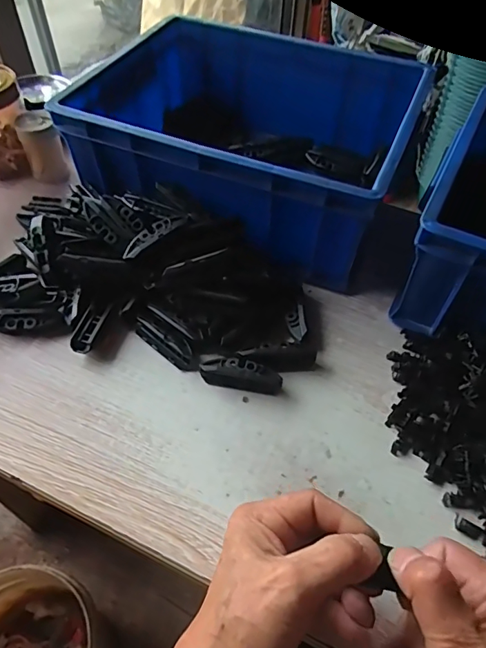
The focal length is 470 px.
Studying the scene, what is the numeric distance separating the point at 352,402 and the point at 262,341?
0.097 m

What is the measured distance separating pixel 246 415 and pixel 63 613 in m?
0.799

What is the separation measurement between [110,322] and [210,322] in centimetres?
9.5

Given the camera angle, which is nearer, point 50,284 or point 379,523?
point 379,523

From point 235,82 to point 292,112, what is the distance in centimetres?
8.9

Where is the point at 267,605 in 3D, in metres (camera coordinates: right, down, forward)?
(0.012, 0.142, 0.236)

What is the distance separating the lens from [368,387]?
0.419 metres

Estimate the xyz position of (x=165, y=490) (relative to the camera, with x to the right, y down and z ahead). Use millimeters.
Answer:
(-60, 128, 360)

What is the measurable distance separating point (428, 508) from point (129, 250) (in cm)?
32.7

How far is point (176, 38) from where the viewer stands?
60.0 centimetres

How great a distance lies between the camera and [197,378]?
0.419 meters

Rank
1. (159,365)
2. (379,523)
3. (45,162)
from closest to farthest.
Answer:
(379,523) → (159,365) → (45,162)

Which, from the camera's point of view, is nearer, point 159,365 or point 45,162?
point 159,365

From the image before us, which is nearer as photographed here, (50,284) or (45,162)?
(50,284)

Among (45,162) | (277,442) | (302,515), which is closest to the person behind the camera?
(302,515)

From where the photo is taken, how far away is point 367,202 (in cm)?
39.3

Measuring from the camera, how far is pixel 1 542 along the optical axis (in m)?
1.038

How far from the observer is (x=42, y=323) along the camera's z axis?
0.440 meters

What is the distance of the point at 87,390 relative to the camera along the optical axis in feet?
1.349

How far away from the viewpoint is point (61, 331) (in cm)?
44.0

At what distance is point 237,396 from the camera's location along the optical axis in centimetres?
41.1

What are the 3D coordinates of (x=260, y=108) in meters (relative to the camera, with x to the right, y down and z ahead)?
(0.025, -0.311, 0.678)

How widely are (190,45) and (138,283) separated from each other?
0.367 metres
